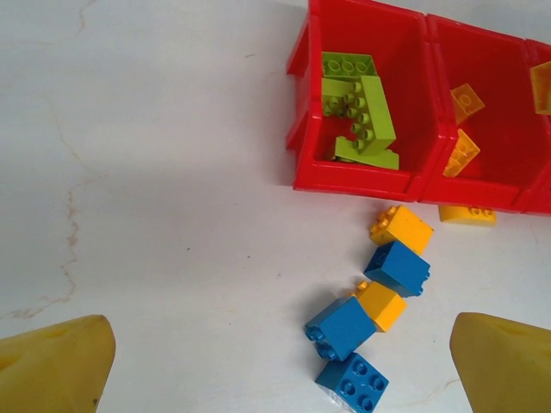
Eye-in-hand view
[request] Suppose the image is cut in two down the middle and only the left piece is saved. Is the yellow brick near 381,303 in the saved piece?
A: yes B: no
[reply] B: no
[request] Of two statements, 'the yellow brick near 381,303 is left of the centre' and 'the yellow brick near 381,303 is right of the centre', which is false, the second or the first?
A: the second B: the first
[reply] B: the first
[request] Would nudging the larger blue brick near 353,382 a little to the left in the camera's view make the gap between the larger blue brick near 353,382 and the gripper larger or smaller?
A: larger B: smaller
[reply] B: smaller
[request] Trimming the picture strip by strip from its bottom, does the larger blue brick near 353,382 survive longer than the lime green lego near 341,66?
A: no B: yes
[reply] A: no
